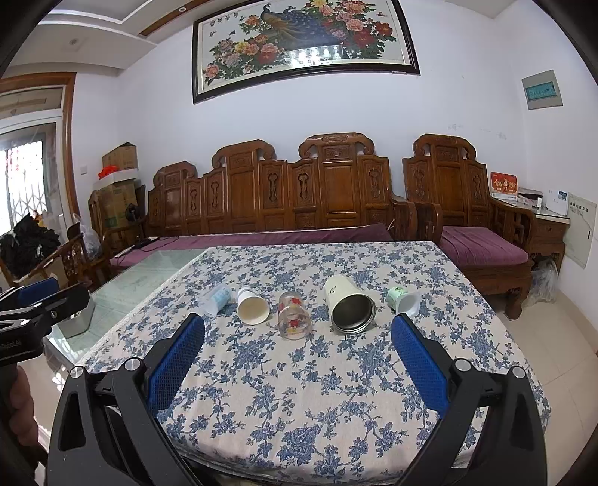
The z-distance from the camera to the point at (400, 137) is 135 centimetres.
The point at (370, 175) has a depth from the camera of 144 centimetres.
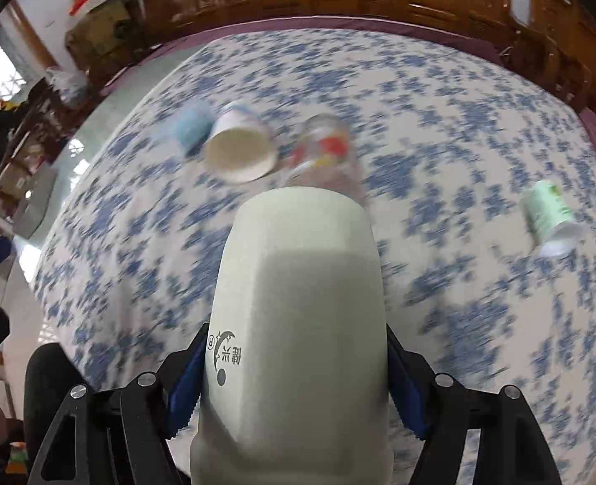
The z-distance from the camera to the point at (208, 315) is 21 centimetres.
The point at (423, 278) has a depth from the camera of 19 centimetres.
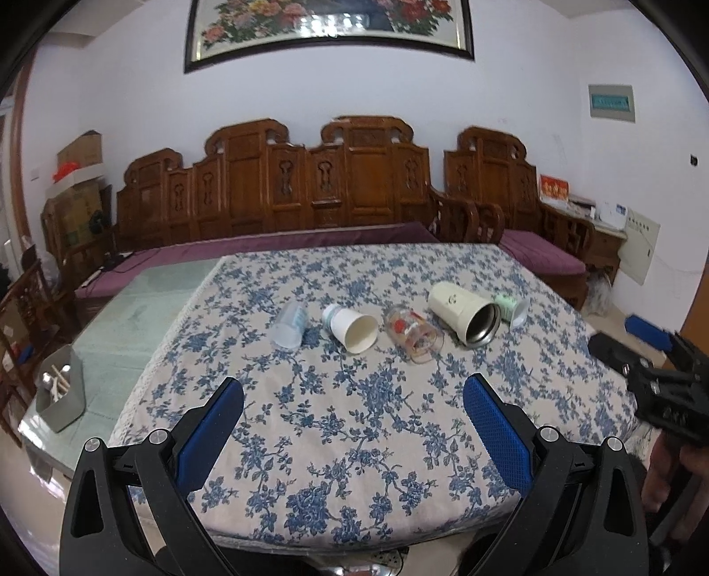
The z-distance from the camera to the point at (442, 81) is 118 centimetres.
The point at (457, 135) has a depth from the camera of 136 centimetres.
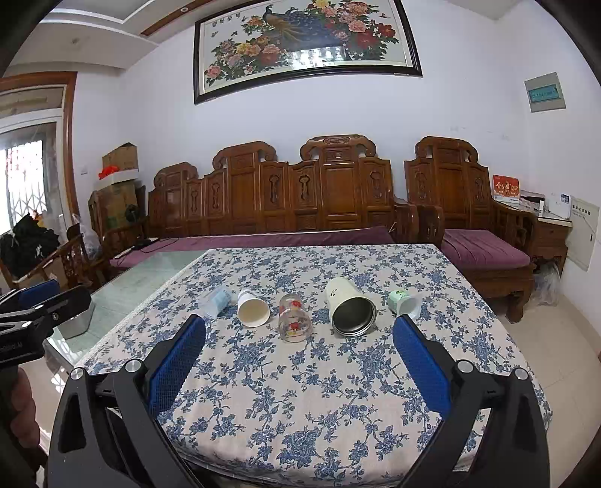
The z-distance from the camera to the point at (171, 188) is 180 centimetres.
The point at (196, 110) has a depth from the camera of 157 centimetres.
